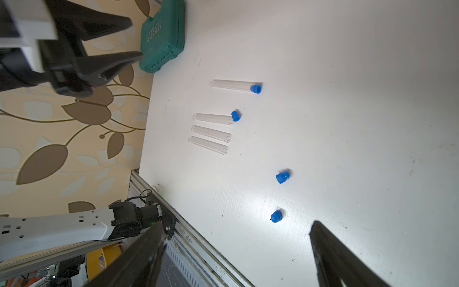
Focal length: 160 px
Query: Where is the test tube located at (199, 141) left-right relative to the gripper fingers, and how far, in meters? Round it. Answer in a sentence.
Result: To be in line with the test tube located at (199, 141), the fingertips should slide 0.10 m to the left.
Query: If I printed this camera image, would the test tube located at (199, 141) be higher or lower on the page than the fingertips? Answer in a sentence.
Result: In the camera image, the test tube located at (199, 141) appears higher than the fingertips.
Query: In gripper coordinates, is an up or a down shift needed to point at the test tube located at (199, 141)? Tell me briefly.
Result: The gripper should go down.
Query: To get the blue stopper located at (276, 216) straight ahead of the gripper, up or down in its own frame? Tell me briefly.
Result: Shift down.
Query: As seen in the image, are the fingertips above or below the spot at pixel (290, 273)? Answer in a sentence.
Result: In the image, the fingertips are above the spot at pixel (290, 273).
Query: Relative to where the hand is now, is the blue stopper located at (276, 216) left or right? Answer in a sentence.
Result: With the gripper as reference, the blue stopper located at (276, 216) sits to the right.
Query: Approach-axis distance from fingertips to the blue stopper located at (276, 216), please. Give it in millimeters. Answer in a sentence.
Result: Counting only the direction the gripper points, the blue stopper located at (276, 216) is ahead of the jaw tips by 133 mm.
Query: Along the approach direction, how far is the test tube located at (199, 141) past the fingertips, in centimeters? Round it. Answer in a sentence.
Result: The fingertips would draw even with the test tube located at (199, 141) after a forward move of 34 cm.
